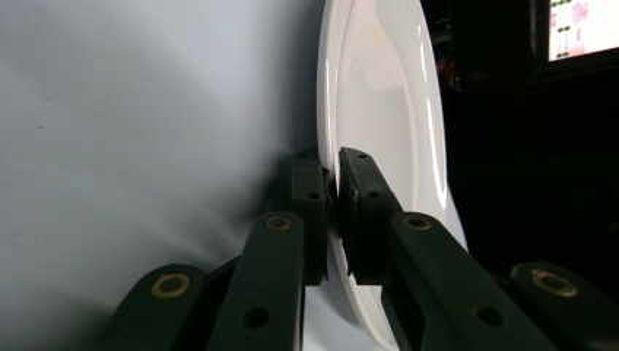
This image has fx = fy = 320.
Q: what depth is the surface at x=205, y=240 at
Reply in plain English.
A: In this image, the depth of the surface at x=205, y=240 is roughly 7.6 centimeters.
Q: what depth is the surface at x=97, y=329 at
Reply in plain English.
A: In this image, the depth of the surface at x=97, y=329 is roughly 5.4 centimeters.
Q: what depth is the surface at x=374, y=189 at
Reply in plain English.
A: In this image, the depth of the surface at x=374, y=189 is roughly 8.5 centimeters.
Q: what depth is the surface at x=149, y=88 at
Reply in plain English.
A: In this image, the depth of the surface at x=149, y=88 is roughly 6.6 centimeters.
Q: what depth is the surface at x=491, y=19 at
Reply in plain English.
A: In this image, the depth of the surface at x=491, y=19 is roughly 84.9 centimeters.
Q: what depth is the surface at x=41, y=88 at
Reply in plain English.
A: In this image, the depth of the surface at x=41, y=88 is roughly 5.1 centimeters.
